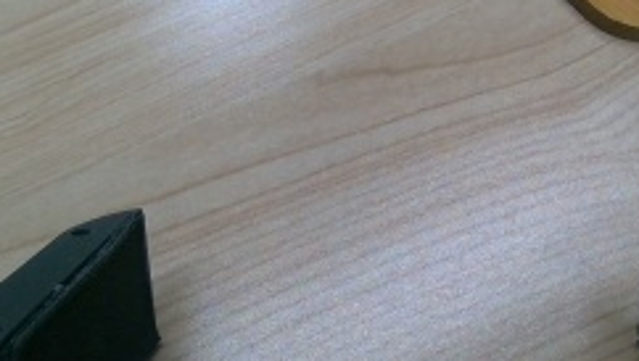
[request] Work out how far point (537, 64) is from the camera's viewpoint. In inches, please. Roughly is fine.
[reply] 5
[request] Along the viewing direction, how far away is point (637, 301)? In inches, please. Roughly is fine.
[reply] 4
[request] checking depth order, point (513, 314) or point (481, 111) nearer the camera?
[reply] point (513, 314)
